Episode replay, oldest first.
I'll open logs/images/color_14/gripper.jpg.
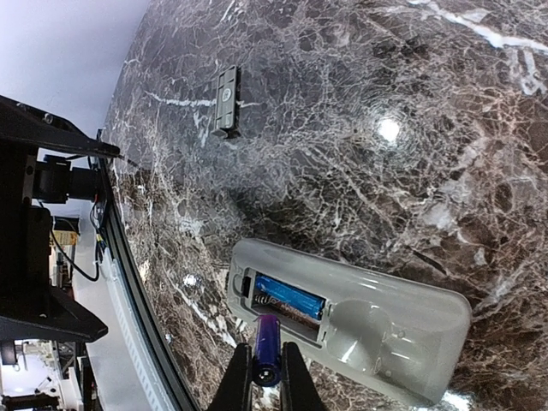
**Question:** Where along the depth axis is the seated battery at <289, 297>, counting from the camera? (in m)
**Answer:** 0.135 m.

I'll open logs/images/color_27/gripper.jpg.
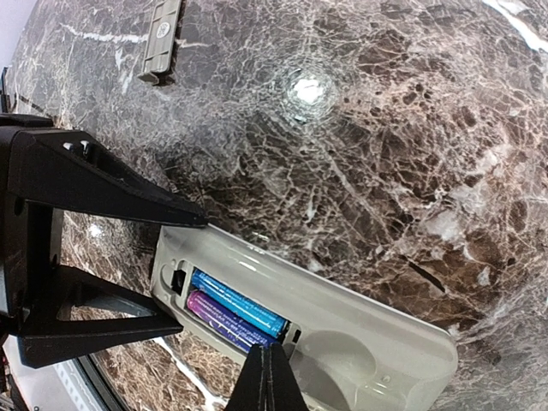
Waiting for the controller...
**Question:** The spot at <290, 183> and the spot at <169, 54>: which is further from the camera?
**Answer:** The spot at <169, 54>.

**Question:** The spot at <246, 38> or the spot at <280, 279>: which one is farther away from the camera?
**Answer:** The spot at <246, 38>.

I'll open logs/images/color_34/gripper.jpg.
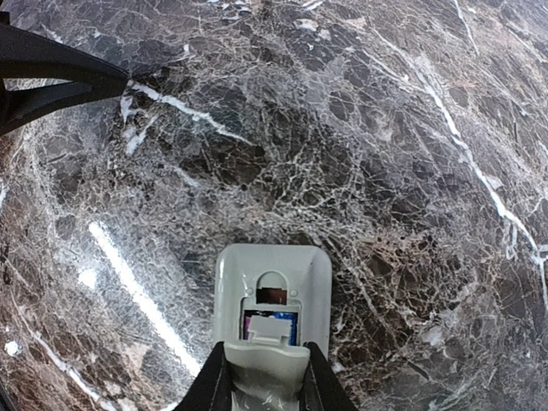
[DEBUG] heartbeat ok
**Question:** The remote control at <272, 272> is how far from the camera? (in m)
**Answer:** 0.114 m.

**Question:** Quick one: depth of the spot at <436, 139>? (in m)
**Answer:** 0.146 m.

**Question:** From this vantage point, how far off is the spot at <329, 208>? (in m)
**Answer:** 0.141 m.

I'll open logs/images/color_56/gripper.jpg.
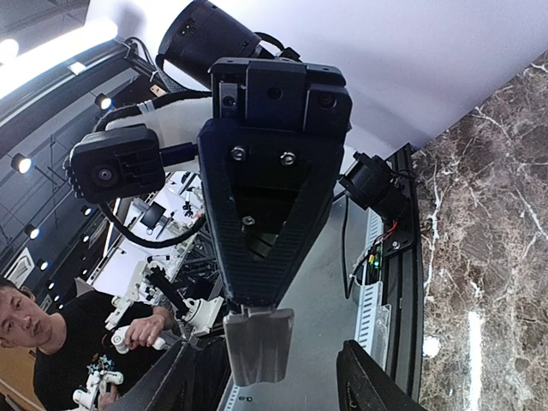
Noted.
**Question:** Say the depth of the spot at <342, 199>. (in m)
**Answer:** 0.788 m.

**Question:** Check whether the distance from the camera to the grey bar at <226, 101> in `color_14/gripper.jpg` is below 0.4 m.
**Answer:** Yep.

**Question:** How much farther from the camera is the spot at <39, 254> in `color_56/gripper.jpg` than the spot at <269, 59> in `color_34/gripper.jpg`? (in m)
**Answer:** 3.084 m.

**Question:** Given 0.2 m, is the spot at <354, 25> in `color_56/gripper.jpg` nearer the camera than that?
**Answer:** Nope.

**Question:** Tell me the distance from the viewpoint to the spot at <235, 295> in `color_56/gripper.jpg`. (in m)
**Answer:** 0.090 m.

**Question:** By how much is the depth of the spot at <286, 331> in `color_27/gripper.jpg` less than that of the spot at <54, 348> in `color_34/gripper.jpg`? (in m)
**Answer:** 0.032 m.

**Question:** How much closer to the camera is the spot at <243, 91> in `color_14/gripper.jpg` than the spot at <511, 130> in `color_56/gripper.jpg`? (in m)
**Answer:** 0.154 m.

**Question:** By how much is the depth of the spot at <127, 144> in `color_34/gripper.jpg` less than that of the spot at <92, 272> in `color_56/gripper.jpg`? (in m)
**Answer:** 3.238 m.

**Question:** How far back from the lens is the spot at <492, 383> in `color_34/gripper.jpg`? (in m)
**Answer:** 0.110 m.

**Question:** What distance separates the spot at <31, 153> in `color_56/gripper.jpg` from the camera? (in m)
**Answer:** 2.538 m.

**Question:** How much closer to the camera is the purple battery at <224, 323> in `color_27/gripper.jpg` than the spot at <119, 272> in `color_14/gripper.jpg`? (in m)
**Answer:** 0.285 m.

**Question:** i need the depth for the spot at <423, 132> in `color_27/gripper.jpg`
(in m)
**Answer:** 0.092 m.

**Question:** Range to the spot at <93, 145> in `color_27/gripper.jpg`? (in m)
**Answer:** 0.115 m.

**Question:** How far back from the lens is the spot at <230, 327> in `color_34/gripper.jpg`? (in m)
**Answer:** 0.111 m.

